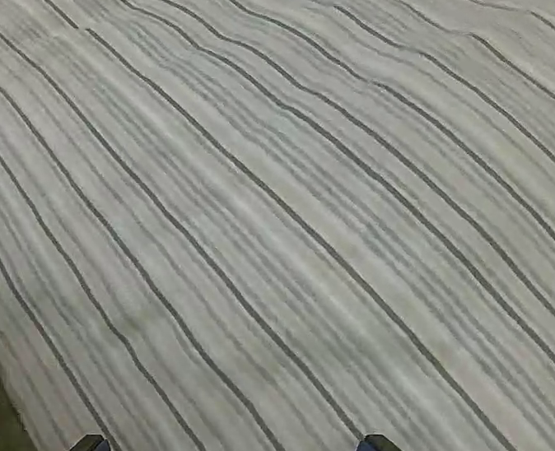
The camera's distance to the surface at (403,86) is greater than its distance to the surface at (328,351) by four centimetres.
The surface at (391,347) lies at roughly seventeen centimetres from the camera.
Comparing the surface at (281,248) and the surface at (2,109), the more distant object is the surface at (2,109).
